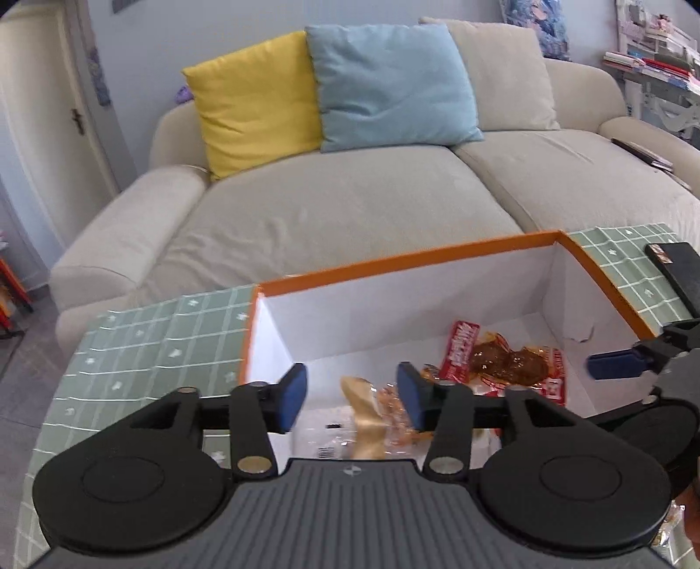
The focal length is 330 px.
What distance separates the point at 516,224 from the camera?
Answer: I'd estimate 52.9 centimetres.
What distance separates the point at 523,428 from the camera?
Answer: I'd estimate 7.0 centimetres.
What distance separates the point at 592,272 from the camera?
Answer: I'd estimate 22.9 centimetres.
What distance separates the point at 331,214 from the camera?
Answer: I'd estimate 57.1 centimetres.
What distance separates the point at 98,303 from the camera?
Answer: I'd estimate 54.4 centimetres.
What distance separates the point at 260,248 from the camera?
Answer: I'd estimate 53.3 centimetres.
